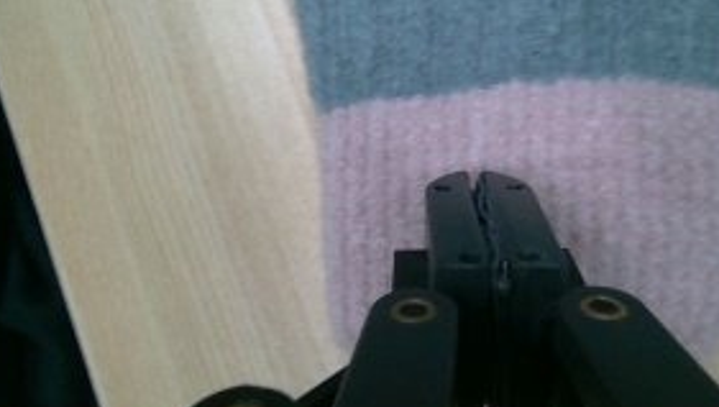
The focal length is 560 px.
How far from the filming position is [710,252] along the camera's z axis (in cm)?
10.5

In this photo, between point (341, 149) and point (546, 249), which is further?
point (341, 149)

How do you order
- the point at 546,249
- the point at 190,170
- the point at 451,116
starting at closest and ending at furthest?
1. the point at 546,249
2. the point at 451,116
3. the point at 190,170

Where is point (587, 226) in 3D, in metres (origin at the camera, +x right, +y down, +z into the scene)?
(0.043, 0.004, 0.101)

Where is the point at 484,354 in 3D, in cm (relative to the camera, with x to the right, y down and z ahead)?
(1.7, 2.0, 7.4)

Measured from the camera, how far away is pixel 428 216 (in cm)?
8.7

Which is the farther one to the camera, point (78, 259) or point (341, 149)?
point (78, 259)

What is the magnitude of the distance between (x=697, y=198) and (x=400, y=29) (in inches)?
2.90

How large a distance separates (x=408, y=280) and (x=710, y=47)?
8.0 cm

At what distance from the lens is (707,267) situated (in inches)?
4.13

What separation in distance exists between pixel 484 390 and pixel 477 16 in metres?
0.081

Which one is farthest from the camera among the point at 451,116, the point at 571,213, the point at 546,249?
the point at 451,116

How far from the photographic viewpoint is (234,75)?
143 millimetres

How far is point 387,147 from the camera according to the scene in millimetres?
129

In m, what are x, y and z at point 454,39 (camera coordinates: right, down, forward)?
(0.021, -0.037, 0.122)

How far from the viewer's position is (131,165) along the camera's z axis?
0.503ft

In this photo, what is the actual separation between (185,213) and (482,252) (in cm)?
9.4

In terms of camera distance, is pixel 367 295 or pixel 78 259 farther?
pixel 78 259

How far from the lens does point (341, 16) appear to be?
132mm

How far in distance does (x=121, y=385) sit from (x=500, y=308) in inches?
4.62

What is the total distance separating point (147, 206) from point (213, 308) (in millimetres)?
32

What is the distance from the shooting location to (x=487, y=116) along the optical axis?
12.0cm

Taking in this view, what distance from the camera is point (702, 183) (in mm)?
105
